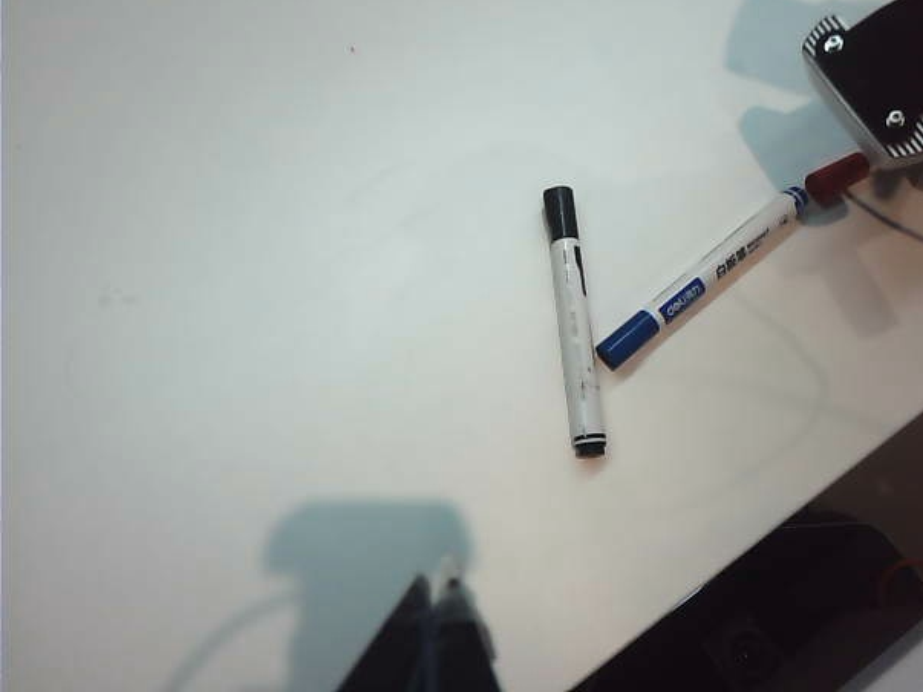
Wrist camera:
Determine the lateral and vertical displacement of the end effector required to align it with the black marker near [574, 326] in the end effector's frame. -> Move 43mm right and 91mm down.
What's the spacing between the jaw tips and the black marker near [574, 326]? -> My estimate: 263mm.
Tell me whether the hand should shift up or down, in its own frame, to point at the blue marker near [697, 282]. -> Move down.
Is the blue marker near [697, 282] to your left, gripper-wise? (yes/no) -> no
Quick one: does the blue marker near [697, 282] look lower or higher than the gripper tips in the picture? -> The blue marker near [697, 282] is higher in the picture.
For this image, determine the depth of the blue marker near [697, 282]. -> It's 357mm away.
